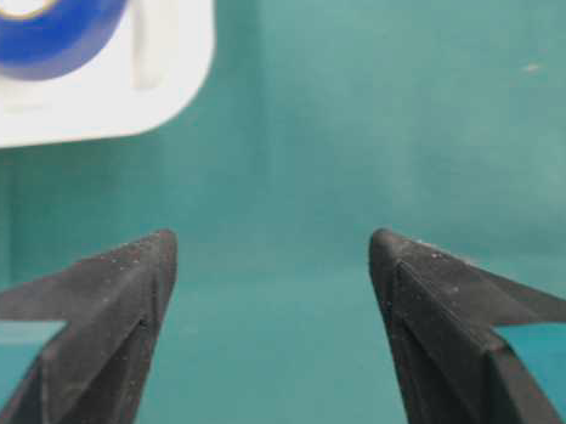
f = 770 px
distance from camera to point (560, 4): 29.8 centimeters
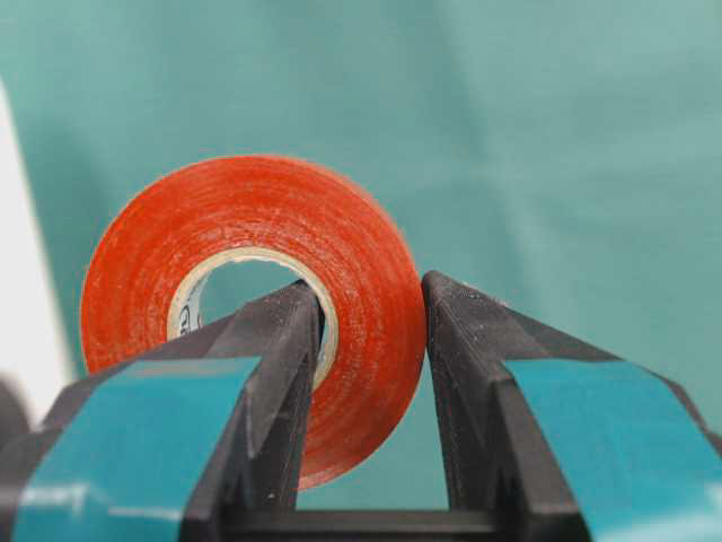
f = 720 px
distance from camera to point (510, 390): 9.8 centimeters
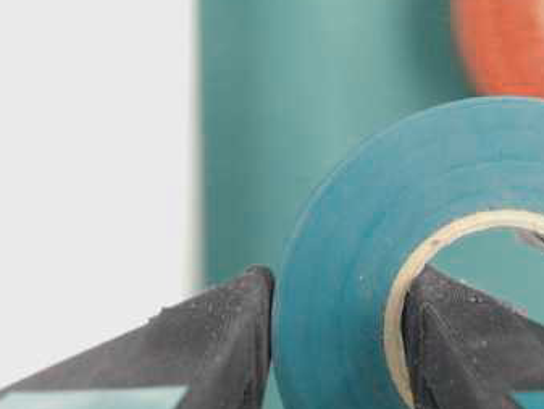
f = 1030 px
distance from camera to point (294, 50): 25.0 centimeters
